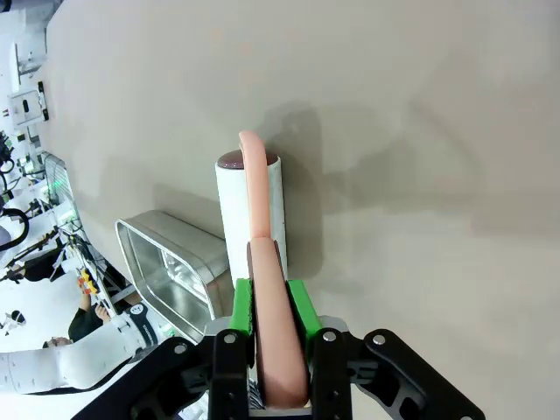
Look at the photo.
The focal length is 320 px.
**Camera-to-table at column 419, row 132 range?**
0.154 m

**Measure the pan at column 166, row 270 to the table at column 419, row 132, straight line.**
0.374 m

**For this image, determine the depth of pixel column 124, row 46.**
0.302 m

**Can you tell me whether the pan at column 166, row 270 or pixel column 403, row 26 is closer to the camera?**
Pixel column 403, row 26

